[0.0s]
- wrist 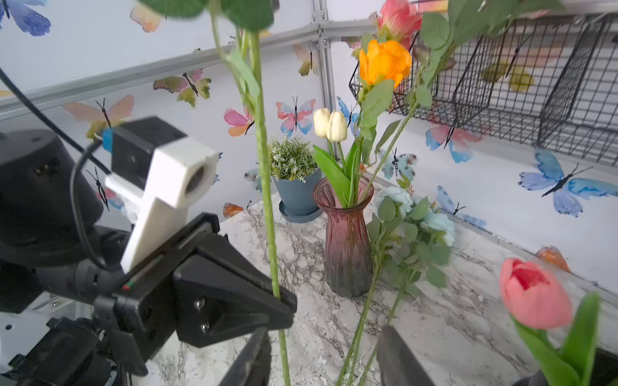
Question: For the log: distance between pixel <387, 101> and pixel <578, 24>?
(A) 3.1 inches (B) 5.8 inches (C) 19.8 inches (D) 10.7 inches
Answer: D

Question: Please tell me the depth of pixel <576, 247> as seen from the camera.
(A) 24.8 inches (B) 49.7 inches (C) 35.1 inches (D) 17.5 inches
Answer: D

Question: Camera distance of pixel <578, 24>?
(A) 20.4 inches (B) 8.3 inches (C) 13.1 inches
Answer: C

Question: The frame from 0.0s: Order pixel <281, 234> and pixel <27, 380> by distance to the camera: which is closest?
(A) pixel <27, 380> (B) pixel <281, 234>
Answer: A

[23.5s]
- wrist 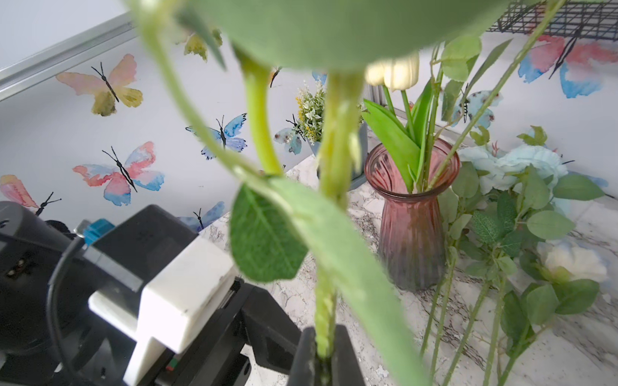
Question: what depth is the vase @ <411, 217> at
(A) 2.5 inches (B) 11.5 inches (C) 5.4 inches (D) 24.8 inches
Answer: B

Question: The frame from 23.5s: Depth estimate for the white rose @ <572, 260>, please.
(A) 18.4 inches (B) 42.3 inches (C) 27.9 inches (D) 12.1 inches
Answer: D

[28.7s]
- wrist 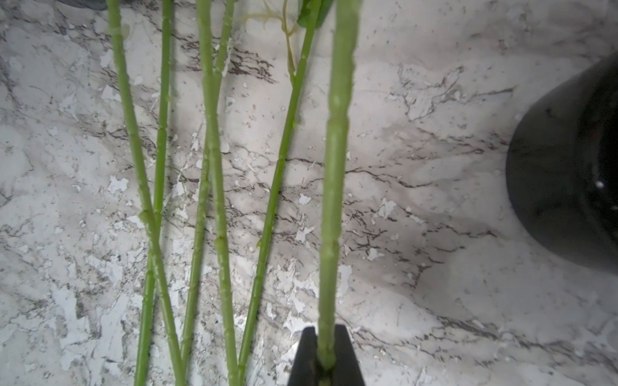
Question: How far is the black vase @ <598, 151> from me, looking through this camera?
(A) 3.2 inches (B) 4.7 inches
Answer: A

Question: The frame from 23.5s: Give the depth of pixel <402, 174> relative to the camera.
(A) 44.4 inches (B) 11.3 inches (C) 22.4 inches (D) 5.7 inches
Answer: B

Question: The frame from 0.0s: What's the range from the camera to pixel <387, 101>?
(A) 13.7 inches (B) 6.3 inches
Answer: A

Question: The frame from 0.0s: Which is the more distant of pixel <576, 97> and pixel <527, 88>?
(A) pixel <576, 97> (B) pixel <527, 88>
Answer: B

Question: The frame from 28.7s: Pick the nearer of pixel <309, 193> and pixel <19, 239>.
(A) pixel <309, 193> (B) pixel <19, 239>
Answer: A

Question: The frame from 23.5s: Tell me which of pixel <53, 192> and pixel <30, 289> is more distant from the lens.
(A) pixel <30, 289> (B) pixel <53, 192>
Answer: B

